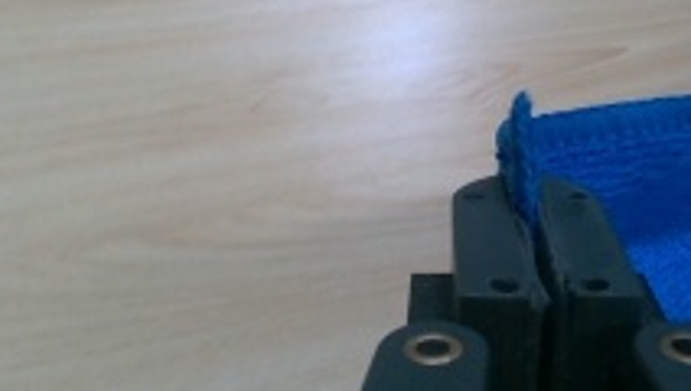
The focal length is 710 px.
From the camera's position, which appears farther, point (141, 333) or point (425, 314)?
point (141, 333)

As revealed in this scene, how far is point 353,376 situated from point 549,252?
137 millimetres

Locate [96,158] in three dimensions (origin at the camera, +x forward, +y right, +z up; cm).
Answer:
(26.0, -8.5, 1.3)

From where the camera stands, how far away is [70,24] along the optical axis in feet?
1.008

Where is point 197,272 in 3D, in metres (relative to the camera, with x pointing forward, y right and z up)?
(0.232, -0.046, -0.024)

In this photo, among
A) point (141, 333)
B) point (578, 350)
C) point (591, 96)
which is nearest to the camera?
point (578, 350)

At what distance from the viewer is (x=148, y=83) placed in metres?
0.289

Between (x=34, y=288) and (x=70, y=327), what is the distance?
0.059 ft

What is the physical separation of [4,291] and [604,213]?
18.5 cm

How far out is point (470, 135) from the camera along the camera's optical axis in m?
0.295

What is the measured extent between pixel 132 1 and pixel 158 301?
0.520ft

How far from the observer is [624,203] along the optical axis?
0.165m

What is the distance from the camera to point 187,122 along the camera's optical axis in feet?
0.910

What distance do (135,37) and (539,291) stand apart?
0.861 ft

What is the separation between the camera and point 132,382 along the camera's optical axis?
20.5 cm

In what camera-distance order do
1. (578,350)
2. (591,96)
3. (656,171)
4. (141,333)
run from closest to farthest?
1. (578,350)
2. (656,171)
3. (141,333)
4. (591,96)

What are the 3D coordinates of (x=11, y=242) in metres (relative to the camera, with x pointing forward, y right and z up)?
(0.232, -0.100, -0.014)

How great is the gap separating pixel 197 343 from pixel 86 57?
0.457ft

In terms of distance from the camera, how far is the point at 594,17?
1.236ft

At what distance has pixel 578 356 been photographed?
75 mm

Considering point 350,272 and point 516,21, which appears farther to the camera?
point 516,21

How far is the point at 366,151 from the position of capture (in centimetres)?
27.9

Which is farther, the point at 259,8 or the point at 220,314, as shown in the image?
the point at 259,8
